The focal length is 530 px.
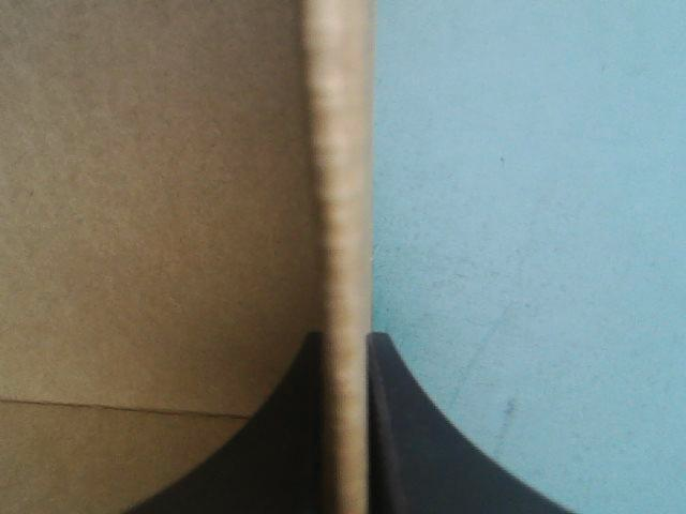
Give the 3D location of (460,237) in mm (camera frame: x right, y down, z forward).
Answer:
(72, 3, 321)

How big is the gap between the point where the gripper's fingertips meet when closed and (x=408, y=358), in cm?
19.7

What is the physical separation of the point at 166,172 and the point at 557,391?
251mm

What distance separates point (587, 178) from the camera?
325mm

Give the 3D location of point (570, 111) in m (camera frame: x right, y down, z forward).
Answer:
(0.142, -0.075, 0.331)

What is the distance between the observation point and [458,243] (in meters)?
0.321

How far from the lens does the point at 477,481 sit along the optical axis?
6.7 centimetres

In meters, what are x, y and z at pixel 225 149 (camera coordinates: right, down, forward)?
(-0.038, -0.027, 0.174)

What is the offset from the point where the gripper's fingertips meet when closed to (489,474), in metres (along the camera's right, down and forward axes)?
(0.018, -0.001, -0.054)

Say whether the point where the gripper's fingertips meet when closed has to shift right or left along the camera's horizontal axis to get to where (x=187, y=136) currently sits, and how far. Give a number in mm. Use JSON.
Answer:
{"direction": "left", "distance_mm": 52}

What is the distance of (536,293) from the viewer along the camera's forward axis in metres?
0.316

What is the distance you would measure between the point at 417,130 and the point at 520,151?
6.5cm

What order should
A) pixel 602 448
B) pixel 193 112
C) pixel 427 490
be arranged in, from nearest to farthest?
pixel 427 490
pixel 193 112
pixel 602 448

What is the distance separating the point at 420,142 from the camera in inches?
12.97

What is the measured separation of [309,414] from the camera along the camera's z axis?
84 mm

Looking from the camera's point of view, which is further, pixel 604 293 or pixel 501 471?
pixel 604 293

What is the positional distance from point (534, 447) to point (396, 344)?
0.096 m

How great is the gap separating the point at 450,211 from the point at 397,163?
0.145 feet

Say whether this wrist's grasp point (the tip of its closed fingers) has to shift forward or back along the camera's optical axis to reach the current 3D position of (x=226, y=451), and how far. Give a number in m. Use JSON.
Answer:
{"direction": "back", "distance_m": 0.050}

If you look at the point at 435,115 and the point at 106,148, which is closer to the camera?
the point at 106,148

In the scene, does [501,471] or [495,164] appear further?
[495,164]

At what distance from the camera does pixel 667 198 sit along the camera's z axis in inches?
12.74

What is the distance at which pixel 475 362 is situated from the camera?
0.311 meters

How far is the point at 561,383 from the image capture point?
309 millimetres

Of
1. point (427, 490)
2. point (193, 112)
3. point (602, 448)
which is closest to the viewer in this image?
point (427, 490)

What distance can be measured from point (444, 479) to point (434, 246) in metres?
0.258

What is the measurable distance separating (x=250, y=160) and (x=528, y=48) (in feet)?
0.785
